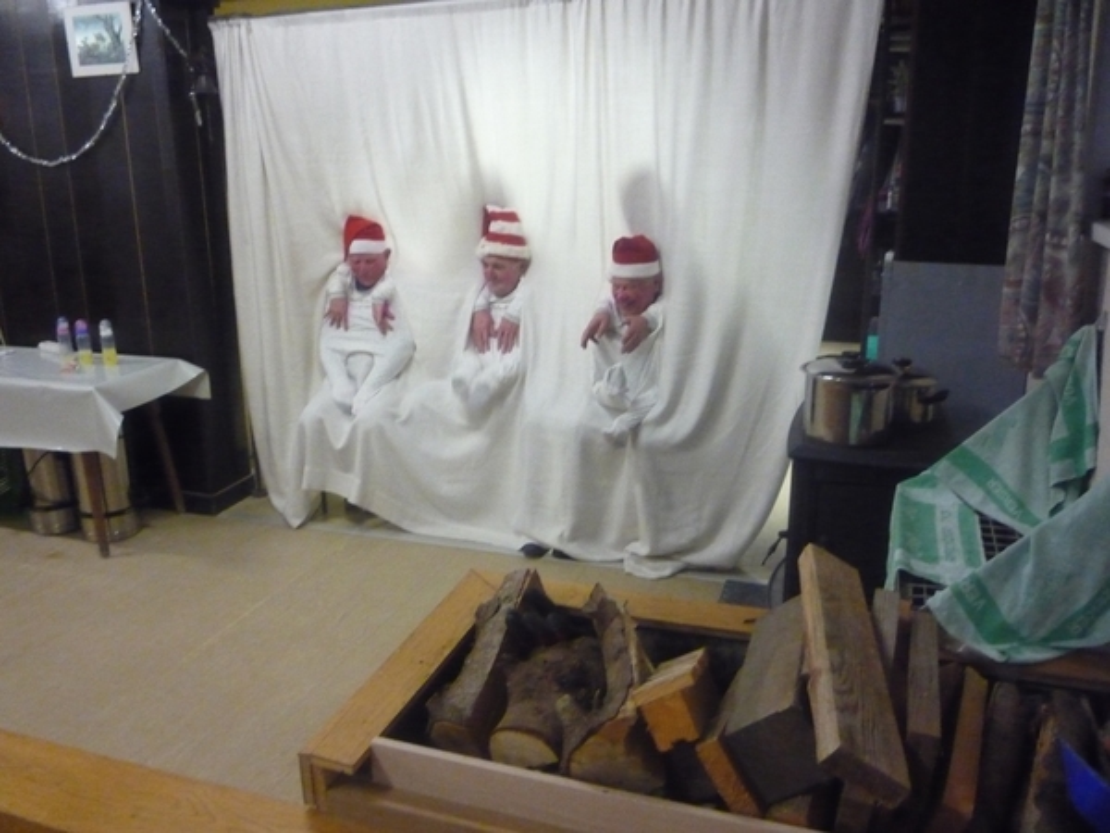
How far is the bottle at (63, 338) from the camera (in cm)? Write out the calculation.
Opposite edges: (60, 316), (67, 356)
Real size ≈ 18.6 cm
Apparent size = √((67 - 60)² + (356 - 316)²) = 41 px
Focal length ≈ 960 px
Depth = focal length × real size / apparent size = 960 × 18.6 / 41 = 435.5 cm
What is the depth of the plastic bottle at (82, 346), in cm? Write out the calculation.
Opposite edges: (80, 318), (86, 367)
Real size ≈ 21.8 cm
Apparent size = √((86 - 80)² + (367 - 318)²) = 49 px
Depth = focal length × real size / apparent size = 960 × 21.8 / 49 = 427.1 cm
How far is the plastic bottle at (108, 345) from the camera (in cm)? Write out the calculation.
Opposite edges: (103, 319), (111, 366)
Real size ≈ 21.1 cm
Apparent size = √((111 - 103)² + (366 - 319)²) = 48 px
Depth = focal length × real size / apparent size = 960 × 21.1 / 48 = 422.0 cm
